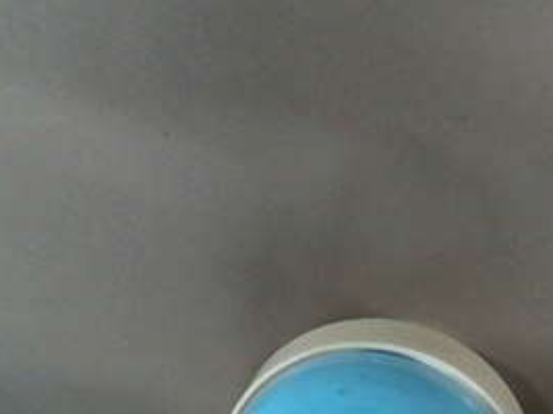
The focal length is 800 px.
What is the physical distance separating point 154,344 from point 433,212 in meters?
0.07

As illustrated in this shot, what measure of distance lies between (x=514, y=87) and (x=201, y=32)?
59 millimetres

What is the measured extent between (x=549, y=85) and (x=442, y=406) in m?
0.06

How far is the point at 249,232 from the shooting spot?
162 mm

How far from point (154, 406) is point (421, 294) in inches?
2.54

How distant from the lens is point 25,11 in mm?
166

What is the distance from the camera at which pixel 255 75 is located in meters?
0.15

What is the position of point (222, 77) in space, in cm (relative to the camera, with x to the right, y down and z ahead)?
(-1.0, -2.5, 15.7)

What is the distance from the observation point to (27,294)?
0.18 m

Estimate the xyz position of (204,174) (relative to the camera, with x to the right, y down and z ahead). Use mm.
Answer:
(-13, -6, 162)

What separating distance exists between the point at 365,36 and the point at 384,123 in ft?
0.05

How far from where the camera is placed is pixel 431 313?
0.15 metres

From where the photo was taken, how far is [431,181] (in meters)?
0.15

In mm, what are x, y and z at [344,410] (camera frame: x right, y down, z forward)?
(12, 35, 137)

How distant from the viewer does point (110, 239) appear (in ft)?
0.56

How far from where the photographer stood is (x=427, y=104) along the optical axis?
145 millimetres

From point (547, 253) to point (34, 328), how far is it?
0.11 metres

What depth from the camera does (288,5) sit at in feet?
0.49
